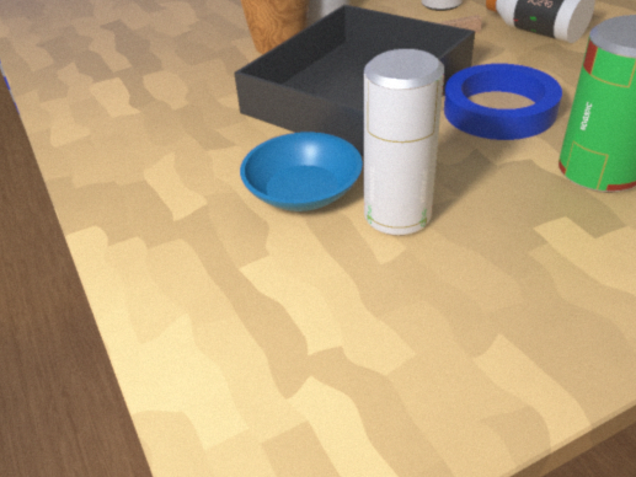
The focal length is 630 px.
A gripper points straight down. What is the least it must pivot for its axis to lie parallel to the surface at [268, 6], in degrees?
6

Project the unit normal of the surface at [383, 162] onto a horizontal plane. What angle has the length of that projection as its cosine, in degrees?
0

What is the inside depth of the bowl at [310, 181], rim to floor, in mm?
22

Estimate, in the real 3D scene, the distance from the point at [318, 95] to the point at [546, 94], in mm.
223

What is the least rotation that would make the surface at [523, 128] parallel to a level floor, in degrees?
90

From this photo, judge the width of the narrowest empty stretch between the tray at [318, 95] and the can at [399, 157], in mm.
59

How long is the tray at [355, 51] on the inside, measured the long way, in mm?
185

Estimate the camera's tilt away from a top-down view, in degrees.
49

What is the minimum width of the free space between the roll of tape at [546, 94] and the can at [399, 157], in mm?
113

